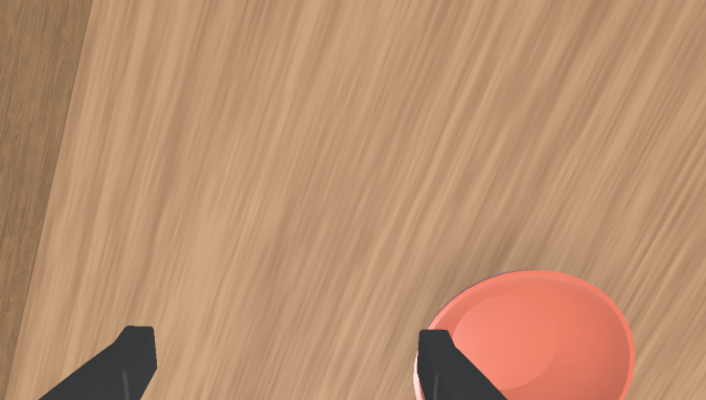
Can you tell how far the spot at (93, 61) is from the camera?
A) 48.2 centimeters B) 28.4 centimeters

B)

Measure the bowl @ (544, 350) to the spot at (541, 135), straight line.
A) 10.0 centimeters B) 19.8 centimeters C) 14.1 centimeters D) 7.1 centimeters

C)

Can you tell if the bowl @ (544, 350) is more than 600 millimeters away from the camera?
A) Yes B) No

B)

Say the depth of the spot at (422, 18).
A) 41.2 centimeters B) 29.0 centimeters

B)

